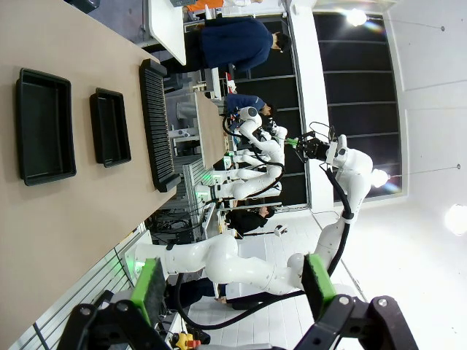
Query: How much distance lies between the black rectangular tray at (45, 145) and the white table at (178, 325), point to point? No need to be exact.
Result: 109 centimetres
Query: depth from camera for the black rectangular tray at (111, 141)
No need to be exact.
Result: 64 centimetres
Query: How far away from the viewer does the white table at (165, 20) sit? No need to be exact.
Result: 114 centimetres
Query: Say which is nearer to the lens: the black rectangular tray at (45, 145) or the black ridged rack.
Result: The black rectangular tray
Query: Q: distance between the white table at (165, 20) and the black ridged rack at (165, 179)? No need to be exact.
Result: 83 centimetres
